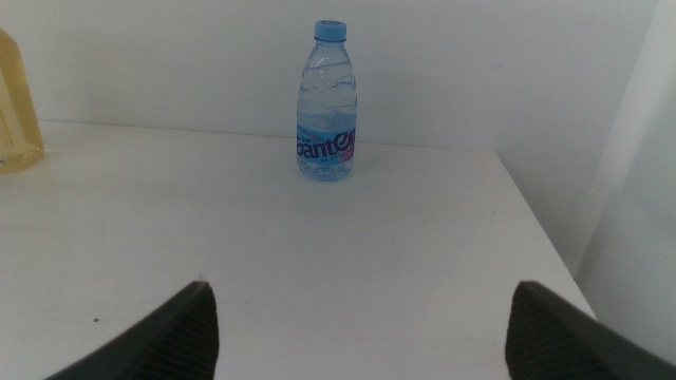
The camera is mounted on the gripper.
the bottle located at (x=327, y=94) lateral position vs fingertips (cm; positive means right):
-1.7
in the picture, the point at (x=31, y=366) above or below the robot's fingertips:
below
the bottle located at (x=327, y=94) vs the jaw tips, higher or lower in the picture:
higher
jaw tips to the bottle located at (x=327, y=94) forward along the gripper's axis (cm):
39.7
